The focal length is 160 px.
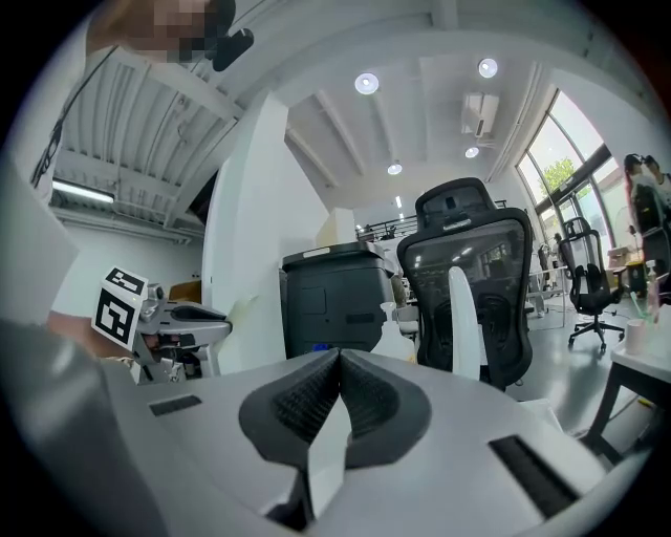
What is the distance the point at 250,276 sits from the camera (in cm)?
60.6

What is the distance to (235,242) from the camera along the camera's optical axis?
55.9cm

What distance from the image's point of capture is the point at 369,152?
5.60 meters

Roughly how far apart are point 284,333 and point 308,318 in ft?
0.58

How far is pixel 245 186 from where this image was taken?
61.8 cm

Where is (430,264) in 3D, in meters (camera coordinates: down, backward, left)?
(-0.020, -0.575, -0.363)

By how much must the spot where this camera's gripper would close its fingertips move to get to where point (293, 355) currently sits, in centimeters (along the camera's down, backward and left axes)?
(38.4, -63.1, 22.6)

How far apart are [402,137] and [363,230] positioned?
13.363 ft

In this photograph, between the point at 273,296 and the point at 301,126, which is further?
the point at 301,126

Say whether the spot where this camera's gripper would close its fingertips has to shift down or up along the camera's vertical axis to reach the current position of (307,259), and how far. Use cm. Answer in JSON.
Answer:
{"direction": "up", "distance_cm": 10.0}

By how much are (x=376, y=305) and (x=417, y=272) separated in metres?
0.22

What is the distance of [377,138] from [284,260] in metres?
6.75

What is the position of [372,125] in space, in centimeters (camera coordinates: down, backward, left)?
(-511.4, -437.8, -120.6)

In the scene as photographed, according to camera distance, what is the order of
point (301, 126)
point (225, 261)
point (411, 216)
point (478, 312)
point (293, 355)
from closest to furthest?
point (478, 312)
point (225, 261)
point (293, 355)
point (301, 126)
point (411, 216)

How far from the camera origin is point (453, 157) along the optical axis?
484.3 cm

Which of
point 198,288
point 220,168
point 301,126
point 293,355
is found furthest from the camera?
point 301,126

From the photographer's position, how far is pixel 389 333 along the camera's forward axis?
294 millimetres

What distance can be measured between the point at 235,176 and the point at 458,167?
25.596 feet

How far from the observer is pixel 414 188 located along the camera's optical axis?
5757 mm

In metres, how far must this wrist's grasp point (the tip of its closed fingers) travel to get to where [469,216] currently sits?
0.59

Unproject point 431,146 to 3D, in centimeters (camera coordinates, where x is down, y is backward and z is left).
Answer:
(-479.9, -468.7, -360.1)

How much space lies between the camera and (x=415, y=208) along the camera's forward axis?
2.019 feet

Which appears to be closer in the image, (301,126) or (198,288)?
(198,288)

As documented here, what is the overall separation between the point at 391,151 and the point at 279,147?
641.3 cm

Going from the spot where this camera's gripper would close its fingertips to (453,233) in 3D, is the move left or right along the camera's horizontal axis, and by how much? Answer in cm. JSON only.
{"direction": "right", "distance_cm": 41.1}

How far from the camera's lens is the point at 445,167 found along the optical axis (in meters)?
5.13
